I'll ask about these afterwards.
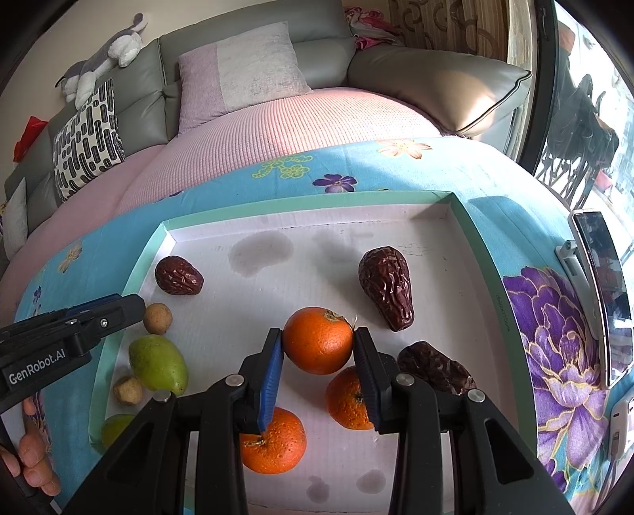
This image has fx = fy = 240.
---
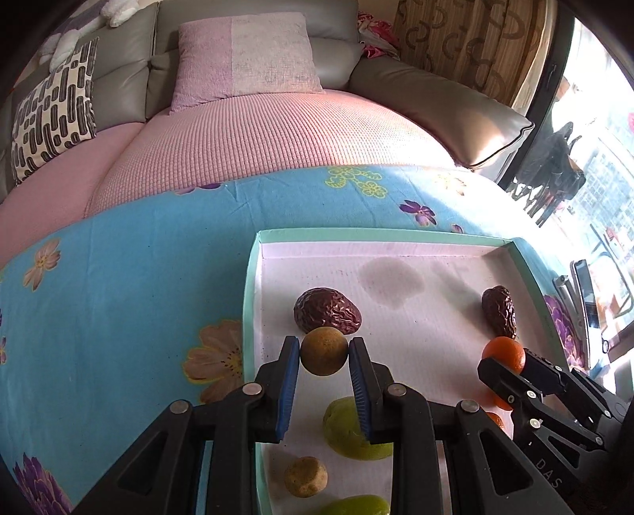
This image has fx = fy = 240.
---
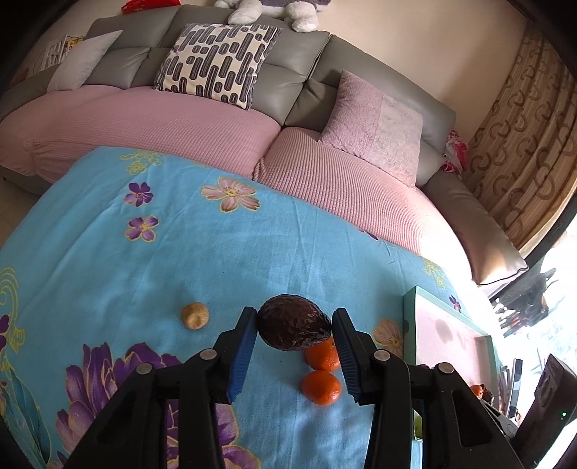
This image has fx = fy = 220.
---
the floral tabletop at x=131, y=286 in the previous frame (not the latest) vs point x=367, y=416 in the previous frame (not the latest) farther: the floral tabletop at x=131, y=286 in the previous frame (not the latest)
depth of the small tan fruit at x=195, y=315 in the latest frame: 6.8 in
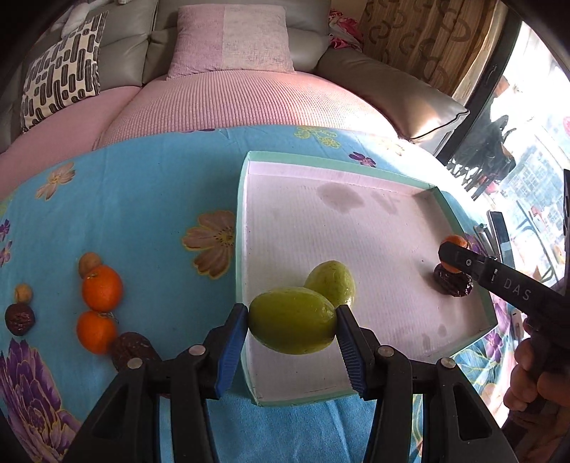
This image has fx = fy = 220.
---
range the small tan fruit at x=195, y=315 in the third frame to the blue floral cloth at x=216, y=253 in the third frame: 3.4 in
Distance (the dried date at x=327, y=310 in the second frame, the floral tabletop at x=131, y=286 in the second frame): 6.8 in
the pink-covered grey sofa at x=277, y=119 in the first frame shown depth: 16.3 in
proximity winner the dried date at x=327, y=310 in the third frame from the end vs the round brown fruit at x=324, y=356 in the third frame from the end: the round brown fruit
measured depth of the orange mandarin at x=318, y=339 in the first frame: 4.1 in
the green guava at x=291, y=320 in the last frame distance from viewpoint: 4.0 in
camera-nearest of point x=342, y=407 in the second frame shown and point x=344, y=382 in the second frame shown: point x=342, y=407 in the second frame shown
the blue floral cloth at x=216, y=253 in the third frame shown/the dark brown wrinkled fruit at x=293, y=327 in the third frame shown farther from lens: the blue floral cloth
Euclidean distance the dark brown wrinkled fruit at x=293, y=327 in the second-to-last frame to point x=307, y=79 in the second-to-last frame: 39.4 in
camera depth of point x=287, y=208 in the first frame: 8.2 in
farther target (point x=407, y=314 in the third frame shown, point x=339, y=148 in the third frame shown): point x=339, y=148 in the third frame shown
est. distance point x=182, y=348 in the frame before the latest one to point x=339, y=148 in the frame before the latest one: 27.6 in
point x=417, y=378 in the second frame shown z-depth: 6.2 in
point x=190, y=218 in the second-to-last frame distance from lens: 9.9 in
